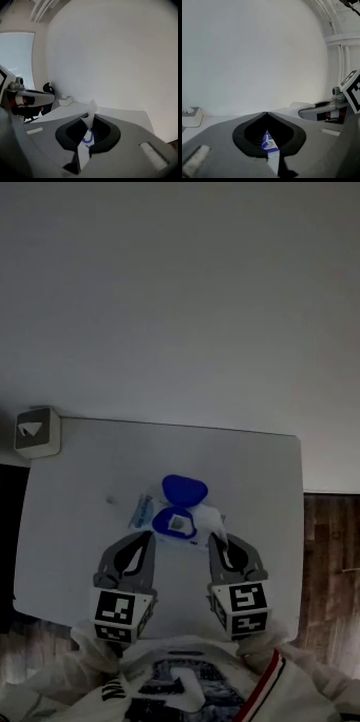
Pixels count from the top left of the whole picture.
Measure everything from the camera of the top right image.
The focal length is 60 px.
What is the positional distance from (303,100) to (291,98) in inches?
10.06

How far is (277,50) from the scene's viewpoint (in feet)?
1.33

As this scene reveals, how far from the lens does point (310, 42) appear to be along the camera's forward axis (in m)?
0.60

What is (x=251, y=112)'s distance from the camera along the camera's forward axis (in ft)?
1.40

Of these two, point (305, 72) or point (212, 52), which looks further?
point (305, 72)

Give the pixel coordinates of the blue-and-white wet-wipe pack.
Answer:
(268, 142)

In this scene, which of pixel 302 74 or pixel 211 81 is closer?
pixel 211 81

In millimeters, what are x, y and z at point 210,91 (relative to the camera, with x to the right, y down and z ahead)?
(-361, 23, 260)

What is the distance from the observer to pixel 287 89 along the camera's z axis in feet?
1.78

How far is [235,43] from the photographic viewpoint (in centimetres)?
26.6

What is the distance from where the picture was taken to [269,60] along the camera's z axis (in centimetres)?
39.9

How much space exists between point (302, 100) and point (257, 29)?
0.86 meters

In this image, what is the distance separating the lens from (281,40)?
406 mm

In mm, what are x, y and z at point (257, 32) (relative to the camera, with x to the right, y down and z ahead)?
(-88, -386, 302)

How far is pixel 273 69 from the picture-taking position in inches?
16.96

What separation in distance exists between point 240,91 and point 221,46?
0.30 metres

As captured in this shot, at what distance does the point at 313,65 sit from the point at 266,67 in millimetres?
705
